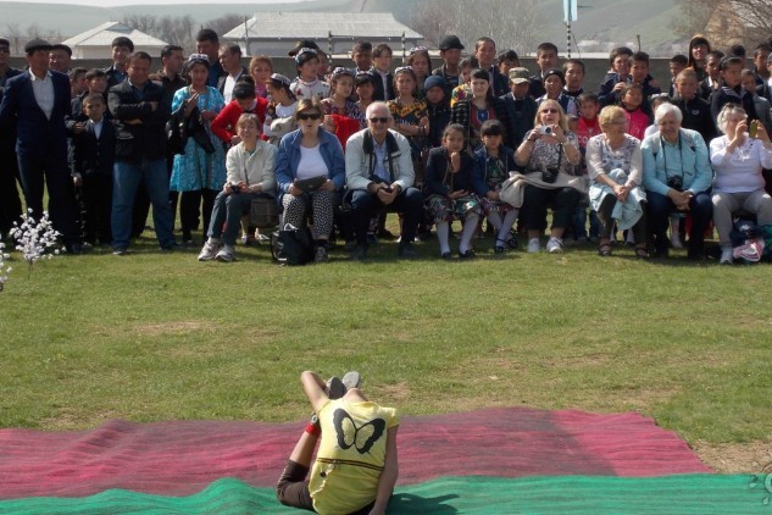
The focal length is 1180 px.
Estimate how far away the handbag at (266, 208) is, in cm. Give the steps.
Edge pixels: (264, 193), (264, 228)
True size: about 31.5 cm
Size in pixels = 228 - 193 = 35 px
Distance from the camera = focal length * true size / size in pixels = 1180 * 31.5 / 35 = 1062.0 cm
